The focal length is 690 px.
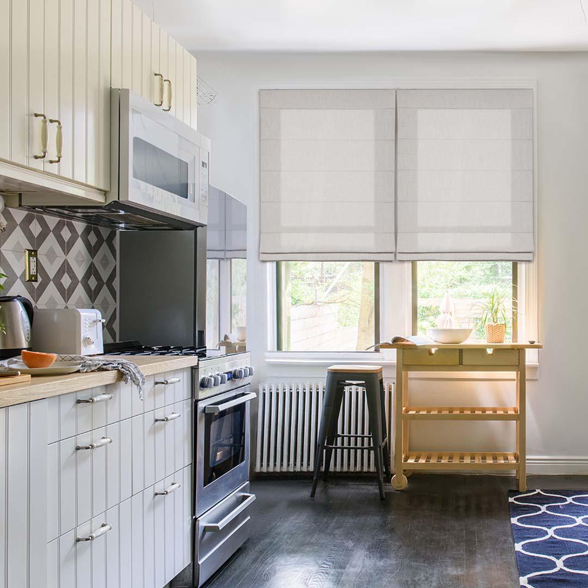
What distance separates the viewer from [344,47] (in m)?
4.17

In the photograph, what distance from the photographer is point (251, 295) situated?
14.2 ft

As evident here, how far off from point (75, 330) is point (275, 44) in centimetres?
249

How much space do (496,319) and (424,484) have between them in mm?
1075

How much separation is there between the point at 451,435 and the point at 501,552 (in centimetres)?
142

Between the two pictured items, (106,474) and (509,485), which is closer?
(106,474)

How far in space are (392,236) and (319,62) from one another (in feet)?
3.88

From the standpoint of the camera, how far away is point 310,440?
13.9 ft

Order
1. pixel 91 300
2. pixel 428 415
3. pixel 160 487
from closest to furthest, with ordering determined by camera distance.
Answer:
pixel 160 487 < pixel 91 300 < pixel 428 415

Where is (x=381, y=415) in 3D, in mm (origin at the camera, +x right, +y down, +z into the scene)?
(494, 684, 3879)

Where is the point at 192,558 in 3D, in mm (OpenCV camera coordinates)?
(-370, 963, 2512)

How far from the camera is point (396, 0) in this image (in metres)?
3.46

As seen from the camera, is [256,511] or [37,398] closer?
[37,398]

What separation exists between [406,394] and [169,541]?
221cm

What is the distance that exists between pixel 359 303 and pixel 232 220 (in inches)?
50.1

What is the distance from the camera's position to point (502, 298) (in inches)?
171

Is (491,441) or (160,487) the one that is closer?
(160,487)

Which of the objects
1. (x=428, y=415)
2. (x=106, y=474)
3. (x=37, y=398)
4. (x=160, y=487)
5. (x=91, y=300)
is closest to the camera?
(x=37, y=398)

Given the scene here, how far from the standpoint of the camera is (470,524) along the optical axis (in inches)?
128

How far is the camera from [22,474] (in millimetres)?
1537

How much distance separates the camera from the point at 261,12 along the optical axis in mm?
3645

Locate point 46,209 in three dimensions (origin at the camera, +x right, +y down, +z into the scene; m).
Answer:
(-0.91, -0.31, 2.52)

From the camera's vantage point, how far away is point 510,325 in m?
4.36
